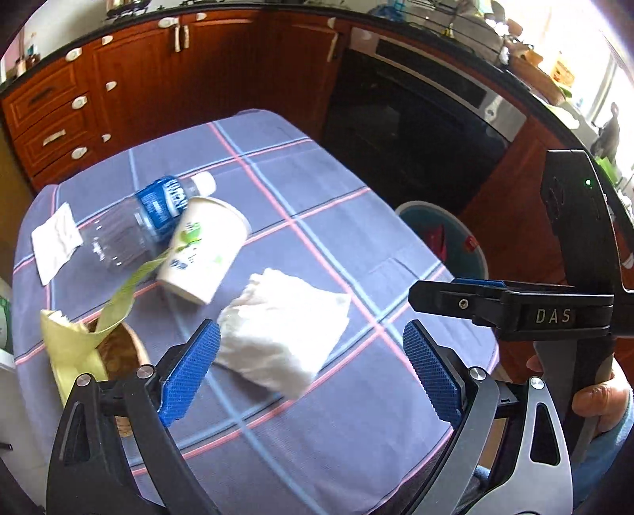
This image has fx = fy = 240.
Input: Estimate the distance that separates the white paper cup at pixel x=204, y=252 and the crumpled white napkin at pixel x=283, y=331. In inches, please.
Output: 4 inches
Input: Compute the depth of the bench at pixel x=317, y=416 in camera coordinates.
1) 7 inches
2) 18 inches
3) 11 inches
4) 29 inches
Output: 1)
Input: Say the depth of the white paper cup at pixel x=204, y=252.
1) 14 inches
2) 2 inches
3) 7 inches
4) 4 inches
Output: 3)
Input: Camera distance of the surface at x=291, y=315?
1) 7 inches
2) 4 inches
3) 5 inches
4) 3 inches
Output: 1)
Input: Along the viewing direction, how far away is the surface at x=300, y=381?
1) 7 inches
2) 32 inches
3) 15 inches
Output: 1)
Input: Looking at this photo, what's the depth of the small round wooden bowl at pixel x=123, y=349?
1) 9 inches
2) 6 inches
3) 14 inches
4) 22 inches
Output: 2)
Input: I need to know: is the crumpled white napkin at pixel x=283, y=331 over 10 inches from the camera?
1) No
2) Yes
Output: 1)
